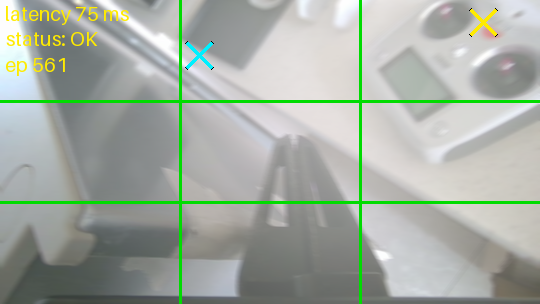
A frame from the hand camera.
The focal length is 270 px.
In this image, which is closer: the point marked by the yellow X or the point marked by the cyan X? The point marked by the yellow X.
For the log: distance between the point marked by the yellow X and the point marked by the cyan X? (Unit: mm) 485 millimetres.
